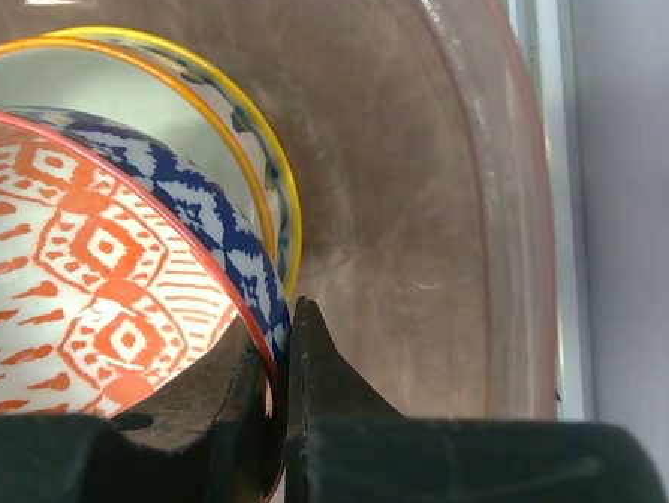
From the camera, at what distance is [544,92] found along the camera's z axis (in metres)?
0.278

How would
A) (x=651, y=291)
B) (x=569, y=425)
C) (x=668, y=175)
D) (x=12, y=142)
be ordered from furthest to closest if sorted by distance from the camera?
1. (x=651, y=291)
2. (x=668, y=175)
3. (x=12, y=142)
4. (x=569, y=425)

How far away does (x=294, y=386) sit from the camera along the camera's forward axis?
0.307 ft

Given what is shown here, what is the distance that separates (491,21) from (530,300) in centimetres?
5.1

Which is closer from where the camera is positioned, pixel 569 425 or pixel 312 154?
pixel 569 425

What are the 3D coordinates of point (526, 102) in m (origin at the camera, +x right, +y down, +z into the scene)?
(0.034, -0.027, 0.107)

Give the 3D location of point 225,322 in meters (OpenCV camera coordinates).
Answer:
(-0.030, 0.020, 0.162)

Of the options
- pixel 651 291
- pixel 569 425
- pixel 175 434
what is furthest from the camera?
pixel 651 291

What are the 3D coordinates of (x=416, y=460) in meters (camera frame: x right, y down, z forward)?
(0.005, 0.012, 0.034)

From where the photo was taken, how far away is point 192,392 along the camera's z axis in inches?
3.42

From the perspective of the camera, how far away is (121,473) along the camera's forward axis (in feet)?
0.143

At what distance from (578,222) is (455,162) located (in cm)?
7.2

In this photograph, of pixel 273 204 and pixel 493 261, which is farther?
pixel 273 204

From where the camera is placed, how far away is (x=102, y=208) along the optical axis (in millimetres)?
152

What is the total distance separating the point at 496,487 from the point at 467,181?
0.803 ft

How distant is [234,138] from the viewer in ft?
0.513

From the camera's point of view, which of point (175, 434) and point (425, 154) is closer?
point (175, 434)

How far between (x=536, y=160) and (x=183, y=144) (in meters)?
0.091

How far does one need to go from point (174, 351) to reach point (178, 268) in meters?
0.026

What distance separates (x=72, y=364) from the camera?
6.53 inches

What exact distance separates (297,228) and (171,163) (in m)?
0.086

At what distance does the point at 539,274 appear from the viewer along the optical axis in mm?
112

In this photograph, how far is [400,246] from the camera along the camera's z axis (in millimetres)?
270
